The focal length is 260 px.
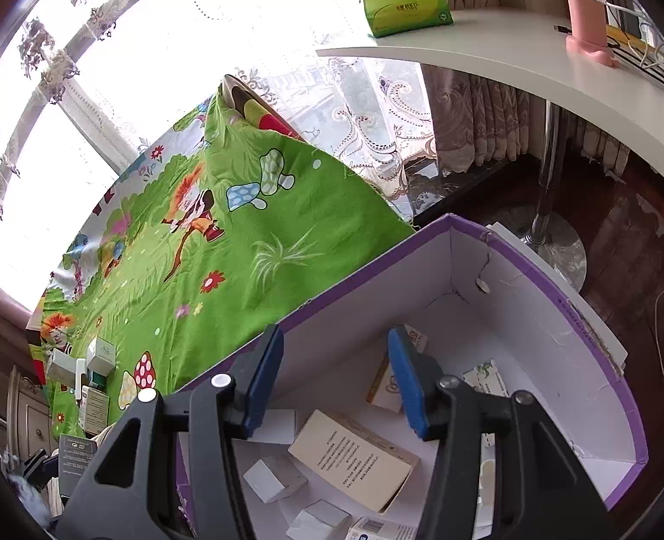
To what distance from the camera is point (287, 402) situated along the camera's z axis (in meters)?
0.259

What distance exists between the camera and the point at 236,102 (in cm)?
29.3

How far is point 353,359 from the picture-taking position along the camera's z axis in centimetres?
25.9

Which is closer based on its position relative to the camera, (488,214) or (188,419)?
(188,419)

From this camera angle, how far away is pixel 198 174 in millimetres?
436

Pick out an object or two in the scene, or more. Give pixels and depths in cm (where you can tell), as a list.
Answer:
- cream carton [354,460]: 16.6 cm
- blue-and-white pack [380,538]
- purple box [590,338]

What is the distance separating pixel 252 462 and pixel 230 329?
16.1 centimetres

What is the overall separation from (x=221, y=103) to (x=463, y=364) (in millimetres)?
453

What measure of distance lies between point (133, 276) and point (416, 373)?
50.3cm

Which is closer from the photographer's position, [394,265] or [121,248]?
[394,265]

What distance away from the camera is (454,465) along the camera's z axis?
0.043 m

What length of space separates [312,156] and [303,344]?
172mm

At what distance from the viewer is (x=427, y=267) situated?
0.207 m

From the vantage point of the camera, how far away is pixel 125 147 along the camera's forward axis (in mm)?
498

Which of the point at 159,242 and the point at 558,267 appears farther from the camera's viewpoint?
the point at 558,267

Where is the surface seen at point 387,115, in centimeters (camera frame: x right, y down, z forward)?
(16.8, -47.1, 69.8)

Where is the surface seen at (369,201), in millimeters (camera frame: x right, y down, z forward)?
(31, -56, 211)

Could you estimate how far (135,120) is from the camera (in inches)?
18.39
